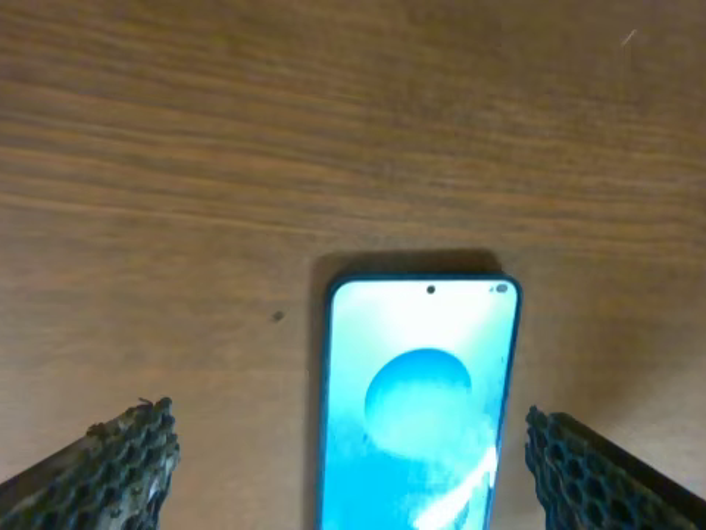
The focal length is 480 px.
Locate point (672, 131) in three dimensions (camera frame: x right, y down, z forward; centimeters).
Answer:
(13.4, -5.6, 19.5)

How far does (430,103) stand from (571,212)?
7.5 centimetres

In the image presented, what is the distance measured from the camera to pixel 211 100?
0.152m

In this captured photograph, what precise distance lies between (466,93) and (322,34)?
0.055m

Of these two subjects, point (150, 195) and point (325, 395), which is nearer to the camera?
point (150, 195)

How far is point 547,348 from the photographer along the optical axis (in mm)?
205

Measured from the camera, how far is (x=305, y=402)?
0.184 meters

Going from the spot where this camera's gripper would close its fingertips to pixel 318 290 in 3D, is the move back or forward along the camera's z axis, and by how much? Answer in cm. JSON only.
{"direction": "forward", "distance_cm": 7.9}

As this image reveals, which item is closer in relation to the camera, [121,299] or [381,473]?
[121,299]

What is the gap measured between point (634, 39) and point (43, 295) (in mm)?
232

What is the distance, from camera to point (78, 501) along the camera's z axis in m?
0.070

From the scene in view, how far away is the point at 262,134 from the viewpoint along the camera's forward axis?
0.158 metres

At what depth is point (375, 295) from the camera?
0.561 feet

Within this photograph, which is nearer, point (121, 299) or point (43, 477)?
point (43, 477)

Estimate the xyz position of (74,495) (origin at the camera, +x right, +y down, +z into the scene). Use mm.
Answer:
(-40, 33, 69)

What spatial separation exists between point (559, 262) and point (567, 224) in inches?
0.63

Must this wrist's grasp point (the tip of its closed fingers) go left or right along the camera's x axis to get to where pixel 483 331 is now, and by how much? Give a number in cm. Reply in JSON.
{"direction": "right", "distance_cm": 5.0}

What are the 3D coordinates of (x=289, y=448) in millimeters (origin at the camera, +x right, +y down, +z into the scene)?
(-25, 71, 186)

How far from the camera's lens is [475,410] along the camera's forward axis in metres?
0.192

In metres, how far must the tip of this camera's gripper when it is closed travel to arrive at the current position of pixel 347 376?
0.082

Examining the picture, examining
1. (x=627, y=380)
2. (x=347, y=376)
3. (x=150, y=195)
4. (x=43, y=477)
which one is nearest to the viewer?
(x=43, y=477)

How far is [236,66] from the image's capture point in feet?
0.496

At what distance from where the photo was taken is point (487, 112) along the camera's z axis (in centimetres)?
17.4

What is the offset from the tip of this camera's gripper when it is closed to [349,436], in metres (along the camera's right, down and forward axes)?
(-0.002, 0.032, 0.088)

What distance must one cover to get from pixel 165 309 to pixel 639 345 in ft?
0.672

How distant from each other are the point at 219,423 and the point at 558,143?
0.548 feet

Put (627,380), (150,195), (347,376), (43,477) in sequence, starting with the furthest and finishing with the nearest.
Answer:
(627,380) > (347,376) > (150,195) > (43,477)
